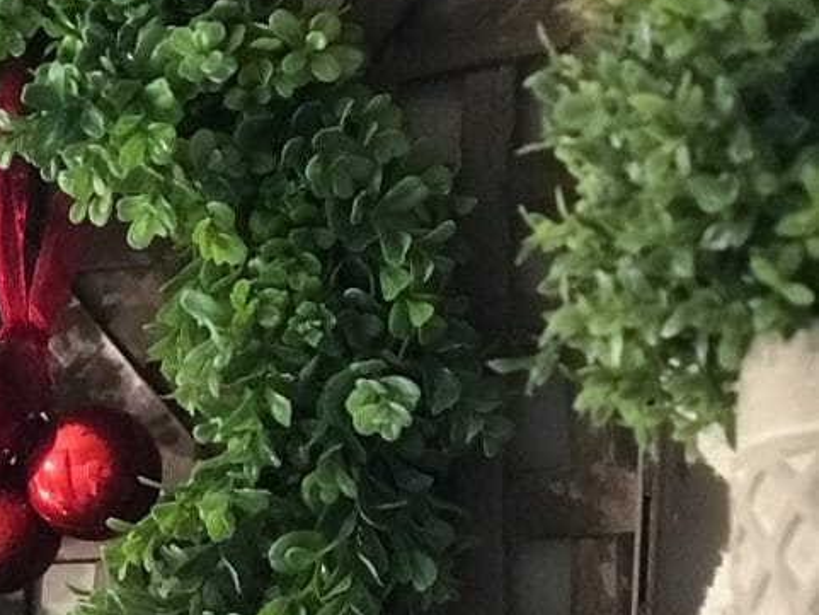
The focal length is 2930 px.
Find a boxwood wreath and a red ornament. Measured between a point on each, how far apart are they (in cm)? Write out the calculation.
Boxwood wreath: at (181, 595), depth ≈ 114.9 cm
Red ornament: at (92, 471), depth ≈ 118.1 cm
Gap across the image ≈ 5.9 cm
Depth gap = 118.1 - 114.9 = 3.2 cm
Distance = sqrt(gap across the image^2 + depth gap^2) = sqrt(5.9^2 + 3.2^2) = 6.7 cm
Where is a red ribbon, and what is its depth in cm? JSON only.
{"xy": [12, 241], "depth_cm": 123.6}
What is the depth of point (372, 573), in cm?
111.4
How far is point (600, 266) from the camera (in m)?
0.86
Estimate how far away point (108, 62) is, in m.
1.17
